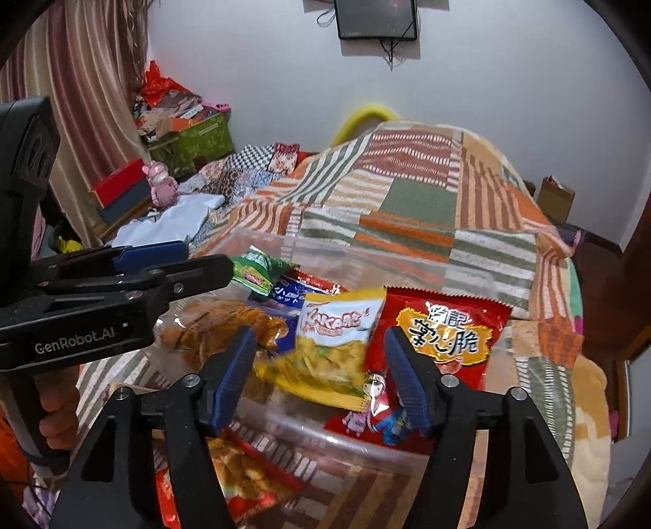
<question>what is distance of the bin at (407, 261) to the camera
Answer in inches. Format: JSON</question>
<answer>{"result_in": 10.8}</answer>
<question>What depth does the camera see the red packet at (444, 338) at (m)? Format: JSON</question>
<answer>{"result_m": 0.131}</answer>
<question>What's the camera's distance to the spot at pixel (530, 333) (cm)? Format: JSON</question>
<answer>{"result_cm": 18.3}</answer>
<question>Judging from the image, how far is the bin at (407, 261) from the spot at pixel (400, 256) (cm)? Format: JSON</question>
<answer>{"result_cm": 1.0}</answer>
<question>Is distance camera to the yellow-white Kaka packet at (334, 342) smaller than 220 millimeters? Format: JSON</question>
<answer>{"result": true}</answer>
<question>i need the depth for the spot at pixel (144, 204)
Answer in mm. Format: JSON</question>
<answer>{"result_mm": 893}</answer>
